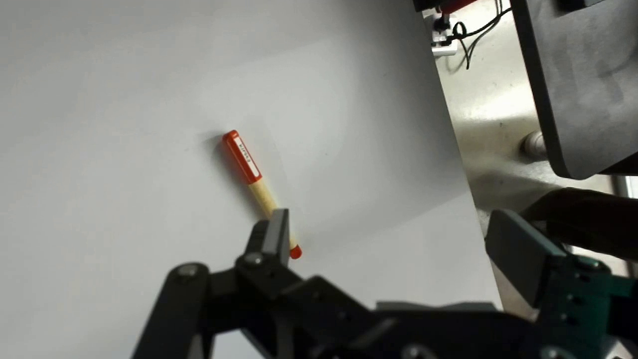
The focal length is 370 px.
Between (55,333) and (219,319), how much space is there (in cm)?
28.4

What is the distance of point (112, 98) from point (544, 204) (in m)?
1.414

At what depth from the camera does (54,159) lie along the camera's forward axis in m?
0.289

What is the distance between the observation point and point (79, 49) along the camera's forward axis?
28.3 centimetres

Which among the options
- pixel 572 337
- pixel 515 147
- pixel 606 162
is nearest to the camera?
pixel 572 337

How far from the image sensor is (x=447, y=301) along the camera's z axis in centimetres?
39.9

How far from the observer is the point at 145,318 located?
32.2 cm

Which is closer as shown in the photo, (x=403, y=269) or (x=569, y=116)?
(x=569, y=116)

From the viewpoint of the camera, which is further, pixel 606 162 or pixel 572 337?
pixel 606 162

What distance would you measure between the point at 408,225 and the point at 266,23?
23.5 centimetres

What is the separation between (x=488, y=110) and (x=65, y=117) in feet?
4.383

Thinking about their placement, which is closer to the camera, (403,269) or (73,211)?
(73,211)

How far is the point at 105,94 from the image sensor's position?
0.292m

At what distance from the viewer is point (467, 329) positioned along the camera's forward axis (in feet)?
0.295

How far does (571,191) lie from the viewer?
1274 millimetres

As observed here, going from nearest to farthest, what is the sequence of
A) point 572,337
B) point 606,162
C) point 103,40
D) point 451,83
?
point 572,337, point 103,40, point 606,162, point 451,83

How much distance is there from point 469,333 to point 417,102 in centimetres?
30.0

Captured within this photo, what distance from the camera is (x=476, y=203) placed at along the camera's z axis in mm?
1356

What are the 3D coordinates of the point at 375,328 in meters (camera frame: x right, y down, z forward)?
(0.013, 0.033, 0.081)

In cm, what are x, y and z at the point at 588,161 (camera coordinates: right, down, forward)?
(23.2, -1.6, 31.4)

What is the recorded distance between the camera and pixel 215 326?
111 millimetres

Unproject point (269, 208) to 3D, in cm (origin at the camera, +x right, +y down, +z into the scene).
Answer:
(-4.3, 2.6, 32.7)

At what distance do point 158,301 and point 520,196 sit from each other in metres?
1.540
